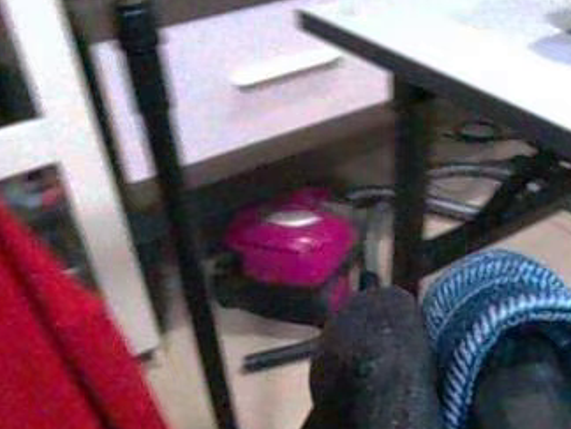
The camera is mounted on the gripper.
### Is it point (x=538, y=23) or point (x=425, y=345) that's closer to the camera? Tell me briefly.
Going with point (x=425, y=345).

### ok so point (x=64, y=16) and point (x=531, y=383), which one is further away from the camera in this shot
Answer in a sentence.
I think point (x=64, y=16).

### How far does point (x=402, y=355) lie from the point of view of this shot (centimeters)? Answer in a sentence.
I'd say 6.7cm.

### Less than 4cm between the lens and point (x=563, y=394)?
no

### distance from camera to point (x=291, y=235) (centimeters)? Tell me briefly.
120.7cm from the camera.

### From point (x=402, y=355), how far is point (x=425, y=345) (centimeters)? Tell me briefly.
About 0.4cm apart.

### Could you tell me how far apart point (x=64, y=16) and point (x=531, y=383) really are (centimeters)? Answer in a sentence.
It comes to 94.3cm.

